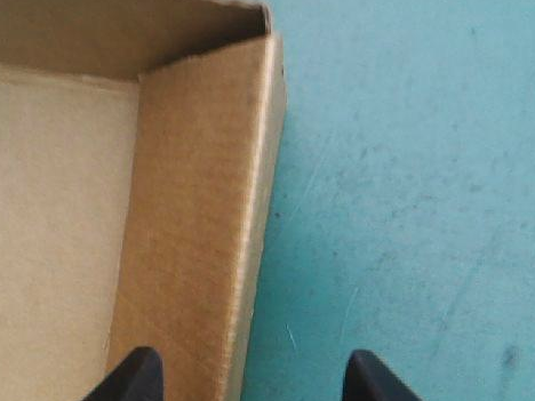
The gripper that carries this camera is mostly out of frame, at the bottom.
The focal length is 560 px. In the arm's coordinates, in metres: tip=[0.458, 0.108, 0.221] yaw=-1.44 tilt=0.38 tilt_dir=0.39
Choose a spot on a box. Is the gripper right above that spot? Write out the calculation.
Box: at (80, 141)
Where the gripper would land: (277, 312)
Error right in the image: about -0.091 m
Error up in the image: about 0.076 m
Image right, in the arm's axes = (cos(yaw), sin(yaw)) = (cos(-1.44), sin(-1.44)) = (0.130, -0.991)
Image up, in the arm's axes = (-sin(yaw), cos(yaw)) = (0.991, 0.130)
Move = error right * image right + error up * image up = -0.091 * (0.130, -0.991) + 0.076 * (0.991, 0.130) = (0.063, 0.100) m
Target = tip + move = (0.458, 0.108) + (0.063, 0.100) = (0.521, 0.208) m
Distance to move = sqrt(0.063^2 + 0.100^2) = 0.118 m
Lined up (within 0.02 m)? 0.118 >= 0.02, so no
